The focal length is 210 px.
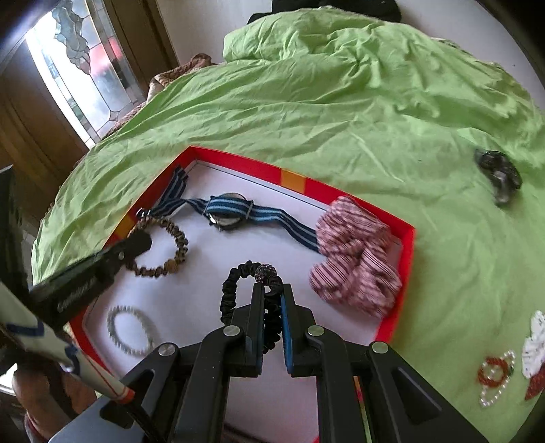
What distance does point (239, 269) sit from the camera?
14.1 cm

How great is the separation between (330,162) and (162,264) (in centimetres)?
21.6

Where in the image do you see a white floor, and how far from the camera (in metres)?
(340, 323), 0.146 metres

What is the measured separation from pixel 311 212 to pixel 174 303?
0.501ft

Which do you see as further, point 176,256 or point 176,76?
point 176,76

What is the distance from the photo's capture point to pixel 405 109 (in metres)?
0.26

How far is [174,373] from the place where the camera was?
5.3cm

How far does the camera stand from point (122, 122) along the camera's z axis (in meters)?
0.42

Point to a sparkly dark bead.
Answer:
(266, 273)

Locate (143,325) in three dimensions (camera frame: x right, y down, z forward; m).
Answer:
(-0.118, 0.085, 0.158)

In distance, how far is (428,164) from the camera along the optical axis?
0.21 meters

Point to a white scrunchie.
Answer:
(534, 344)

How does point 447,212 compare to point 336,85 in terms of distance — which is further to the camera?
point 336,85

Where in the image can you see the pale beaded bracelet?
(130,329)

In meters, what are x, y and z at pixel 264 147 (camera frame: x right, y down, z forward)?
(-0.006, -0.114, 0.254)

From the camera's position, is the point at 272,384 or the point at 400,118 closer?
the point at 272,384

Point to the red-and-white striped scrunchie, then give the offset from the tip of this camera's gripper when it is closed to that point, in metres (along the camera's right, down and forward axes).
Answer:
(354, 269), offset (0.059, -0.012, 0.008)

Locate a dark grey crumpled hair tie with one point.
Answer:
[499,173]

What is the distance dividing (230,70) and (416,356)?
55.0cm

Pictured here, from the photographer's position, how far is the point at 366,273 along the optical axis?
0.13 m

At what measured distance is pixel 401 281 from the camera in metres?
0.14

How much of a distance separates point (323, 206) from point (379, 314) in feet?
0.37

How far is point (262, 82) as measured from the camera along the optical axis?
299 millimetres
